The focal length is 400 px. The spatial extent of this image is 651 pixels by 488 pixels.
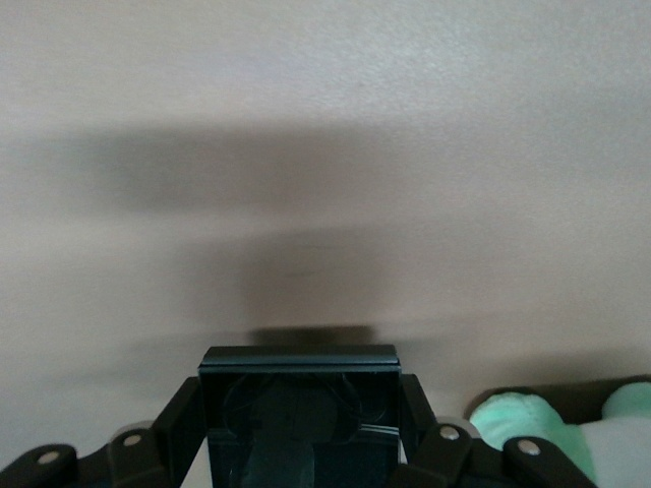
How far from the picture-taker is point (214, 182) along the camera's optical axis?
14.5cm

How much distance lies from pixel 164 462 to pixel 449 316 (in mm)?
116

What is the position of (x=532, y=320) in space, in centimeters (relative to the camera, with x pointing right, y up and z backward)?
(8.7, -3.2, -16.6)

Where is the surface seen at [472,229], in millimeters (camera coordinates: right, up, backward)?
(56, 6, -153)

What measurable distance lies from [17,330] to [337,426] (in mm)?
138

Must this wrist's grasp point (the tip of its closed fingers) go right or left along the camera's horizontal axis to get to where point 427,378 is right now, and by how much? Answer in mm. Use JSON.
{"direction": "right", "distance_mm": 55}

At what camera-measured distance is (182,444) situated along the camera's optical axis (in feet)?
0.42

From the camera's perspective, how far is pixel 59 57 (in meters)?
0.13

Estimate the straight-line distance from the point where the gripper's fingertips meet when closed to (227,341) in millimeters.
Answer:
37

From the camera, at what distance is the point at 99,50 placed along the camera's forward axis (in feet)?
0.43

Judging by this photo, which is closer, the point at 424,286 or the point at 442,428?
the point at 442,428

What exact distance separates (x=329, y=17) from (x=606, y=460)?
0.18m

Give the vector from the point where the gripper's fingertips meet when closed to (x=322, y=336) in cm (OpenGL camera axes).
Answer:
(0.9, 2.1, -0.4)

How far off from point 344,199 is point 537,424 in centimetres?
11.9

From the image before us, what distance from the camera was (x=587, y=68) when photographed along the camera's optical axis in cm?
13.5

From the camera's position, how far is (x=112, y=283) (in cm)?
15.7

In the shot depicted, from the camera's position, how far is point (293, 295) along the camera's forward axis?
0.16m

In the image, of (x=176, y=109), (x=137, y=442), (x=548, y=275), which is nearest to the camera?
(x=137, y=442)

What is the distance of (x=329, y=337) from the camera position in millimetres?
168

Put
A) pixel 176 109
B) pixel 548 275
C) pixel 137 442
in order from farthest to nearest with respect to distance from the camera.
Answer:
pixel 548 275 → pixel 176 109 → pixel 137 442

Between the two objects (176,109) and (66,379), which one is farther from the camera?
(66,379)

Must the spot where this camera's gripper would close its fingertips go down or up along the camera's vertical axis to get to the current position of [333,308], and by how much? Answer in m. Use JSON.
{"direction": "up", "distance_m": 0.034}

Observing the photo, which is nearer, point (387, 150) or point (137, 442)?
point (137, 442)

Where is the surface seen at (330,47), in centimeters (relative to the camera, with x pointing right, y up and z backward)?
(0.1, 6.7, -13.2)

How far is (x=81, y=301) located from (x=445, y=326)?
0.494 ft

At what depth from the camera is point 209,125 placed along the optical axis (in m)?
0.14

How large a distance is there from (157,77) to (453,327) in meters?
0.15
